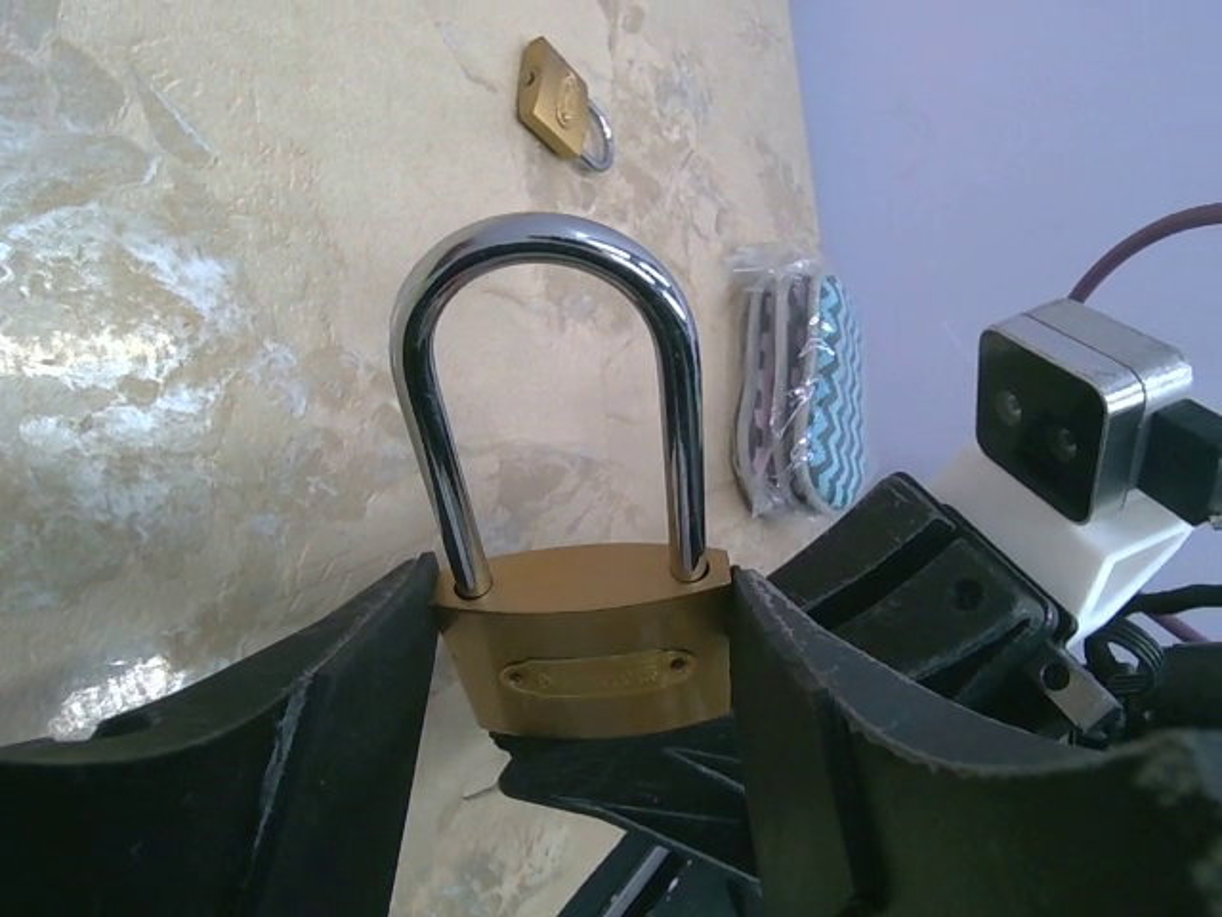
From the wrist camera view, can you tell which is longer in reality, the blue chevron-patterned packet or the brass padlock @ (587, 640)? the blue chevron-patterned packet
in the frame, does the brass padlock sit left or right of the blue chevron-patterned packet? left
To place the blue chevron-patterned packet at the chromed steel shackle, which direction across the image would it travel, left or right? left
For the blue chevron-patterned packet to reach the chromed steel shackle, which vertical direction in the image does it need to move? up
i need to know: does the brass padlock go farther from the camera or closer to the camera when it's moved to the blue chevron-patterned packet? farther
Look at the blue chevron-patterned packet. Is the chromed steel shackle closer to the camera than that, or farther? closer
In the image, does the brass padlock appear up or down from the chromed steel shackle? down
